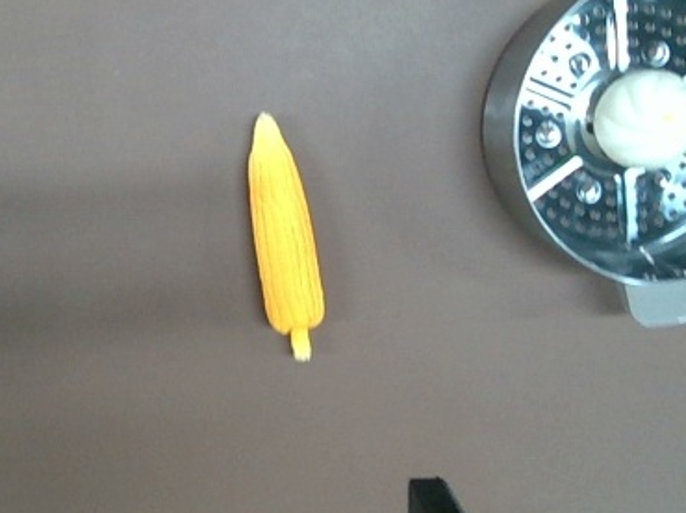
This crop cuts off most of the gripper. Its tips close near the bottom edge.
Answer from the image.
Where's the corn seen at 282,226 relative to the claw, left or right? right
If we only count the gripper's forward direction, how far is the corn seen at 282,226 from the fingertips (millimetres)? 420 mm
